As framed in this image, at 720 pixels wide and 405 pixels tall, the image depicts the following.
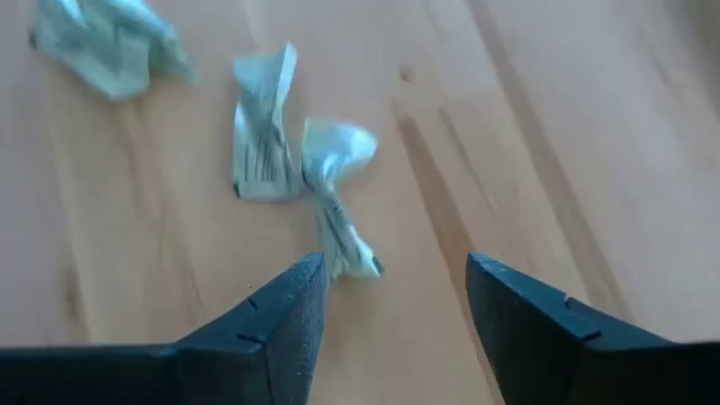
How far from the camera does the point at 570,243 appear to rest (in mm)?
131

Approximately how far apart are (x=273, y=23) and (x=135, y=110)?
0.220 feet

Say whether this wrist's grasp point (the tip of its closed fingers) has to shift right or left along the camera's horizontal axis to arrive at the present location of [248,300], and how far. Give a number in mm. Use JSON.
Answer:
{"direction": "left", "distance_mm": 34}

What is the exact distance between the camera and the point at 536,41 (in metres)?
0.143

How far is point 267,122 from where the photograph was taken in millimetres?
137

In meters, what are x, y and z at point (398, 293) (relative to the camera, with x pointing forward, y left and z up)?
(0.131, -0.013, -0.032)

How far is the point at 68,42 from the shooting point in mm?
146

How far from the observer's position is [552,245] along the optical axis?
0.131 meters

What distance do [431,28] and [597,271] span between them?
11.2cm

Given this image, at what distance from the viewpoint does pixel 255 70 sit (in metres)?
0.145

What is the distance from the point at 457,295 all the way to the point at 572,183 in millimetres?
59

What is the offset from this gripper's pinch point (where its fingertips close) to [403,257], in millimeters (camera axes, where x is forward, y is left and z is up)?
(24, -4, -1)

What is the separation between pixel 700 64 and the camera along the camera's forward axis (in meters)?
0.138

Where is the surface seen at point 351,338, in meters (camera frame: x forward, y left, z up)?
(0.130, 0.004, -0.048)

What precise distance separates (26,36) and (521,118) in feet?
0.687

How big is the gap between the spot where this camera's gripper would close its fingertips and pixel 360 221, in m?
0.032

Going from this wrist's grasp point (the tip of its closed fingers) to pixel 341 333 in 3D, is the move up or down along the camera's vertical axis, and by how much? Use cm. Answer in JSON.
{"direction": "down", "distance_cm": 2.8}

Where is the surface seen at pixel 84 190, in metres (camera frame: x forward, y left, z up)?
(0.143, 0.111, 0.005)

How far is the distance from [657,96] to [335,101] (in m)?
0.123

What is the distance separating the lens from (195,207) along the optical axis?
0.140 meters

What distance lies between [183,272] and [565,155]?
15.0cm

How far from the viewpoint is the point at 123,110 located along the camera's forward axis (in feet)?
0.484
